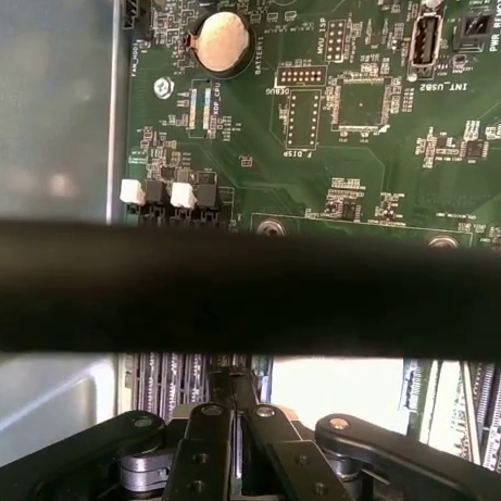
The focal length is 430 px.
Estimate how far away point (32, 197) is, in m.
0.137
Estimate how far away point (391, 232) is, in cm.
14.1
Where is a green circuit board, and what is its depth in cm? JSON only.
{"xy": [336, 136], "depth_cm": 14.4}
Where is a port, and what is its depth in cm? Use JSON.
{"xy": [427, 25], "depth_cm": 12.0}
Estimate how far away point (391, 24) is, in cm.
13.4
